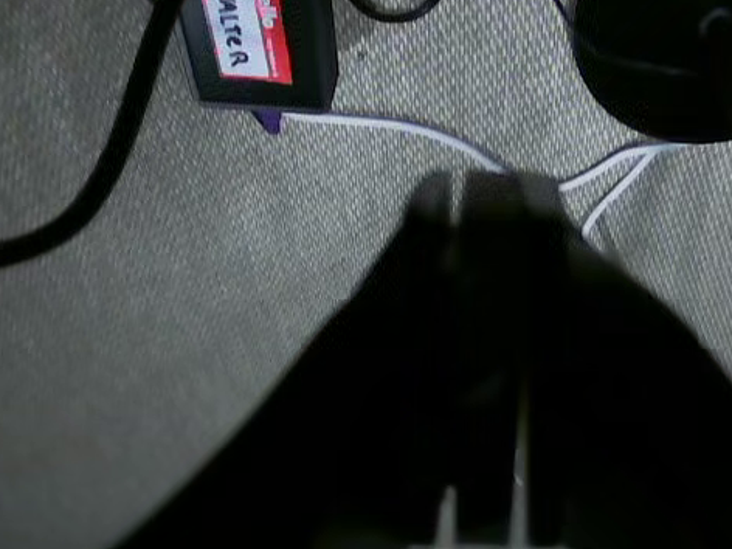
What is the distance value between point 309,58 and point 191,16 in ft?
0.248

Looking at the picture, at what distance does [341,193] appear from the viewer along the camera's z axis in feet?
2.580

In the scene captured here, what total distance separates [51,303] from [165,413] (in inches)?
8.33

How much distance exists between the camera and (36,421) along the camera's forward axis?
1114 millimetres

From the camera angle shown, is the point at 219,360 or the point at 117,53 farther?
the point at 219,360

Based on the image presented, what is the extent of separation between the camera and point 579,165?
2.413 ft

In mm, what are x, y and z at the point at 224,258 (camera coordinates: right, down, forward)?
(-133, -15, 865)

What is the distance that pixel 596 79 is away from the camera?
2.070 ft

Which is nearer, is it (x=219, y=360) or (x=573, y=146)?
(x=573, y=146)

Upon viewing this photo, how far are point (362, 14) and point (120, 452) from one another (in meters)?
0.731

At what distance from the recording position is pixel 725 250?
0.788 metres

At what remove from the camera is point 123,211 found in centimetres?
83.5

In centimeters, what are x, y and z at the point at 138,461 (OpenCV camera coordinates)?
(-29.3, 24.9, 117.7)

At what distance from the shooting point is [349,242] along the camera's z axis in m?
0.833

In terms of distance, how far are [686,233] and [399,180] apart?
10.92 inches

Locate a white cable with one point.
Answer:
(422, 129)

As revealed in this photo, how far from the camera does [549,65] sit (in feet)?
2.182
